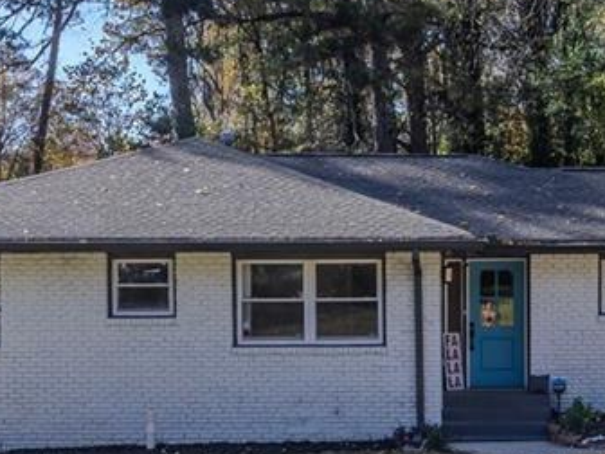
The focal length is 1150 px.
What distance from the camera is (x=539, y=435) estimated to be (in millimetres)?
14325

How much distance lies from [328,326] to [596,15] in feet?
50.3

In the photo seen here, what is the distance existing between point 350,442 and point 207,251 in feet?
9.75

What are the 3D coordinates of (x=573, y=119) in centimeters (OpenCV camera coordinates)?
(635, -252, 2658)

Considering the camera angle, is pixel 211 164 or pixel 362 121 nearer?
pixel 211 164

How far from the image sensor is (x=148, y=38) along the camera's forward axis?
28446mm

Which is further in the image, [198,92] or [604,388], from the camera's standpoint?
[198,92]

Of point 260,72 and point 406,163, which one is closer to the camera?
point 406,163

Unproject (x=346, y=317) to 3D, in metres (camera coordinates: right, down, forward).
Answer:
(0.57, 1.16, 14.64)

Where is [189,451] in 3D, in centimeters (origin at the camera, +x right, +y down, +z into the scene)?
(-137, 274, 1406)

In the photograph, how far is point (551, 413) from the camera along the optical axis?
49.3 ft

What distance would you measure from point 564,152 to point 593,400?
41.8 feet

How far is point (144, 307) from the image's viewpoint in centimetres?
1472

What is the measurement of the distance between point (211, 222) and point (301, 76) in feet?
48.2

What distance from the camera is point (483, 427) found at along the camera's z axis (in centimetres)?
1456

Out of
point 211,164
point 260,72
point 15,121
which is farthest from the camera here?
point 15,121

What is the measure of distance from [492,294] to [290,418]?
4.34 metres

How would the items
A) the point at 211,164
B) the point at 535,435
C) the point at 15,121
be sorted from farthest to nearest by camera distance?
the point at 15,121
the point at 211,164
the point at 535,435

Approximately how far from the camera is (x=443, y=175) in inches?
753

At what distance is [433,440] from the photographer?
13.6 m

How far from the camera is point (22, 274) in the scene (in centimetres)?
1473

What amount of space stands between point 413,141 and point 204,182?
12730mm

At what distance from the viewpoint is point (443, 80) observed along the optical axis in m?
28.3
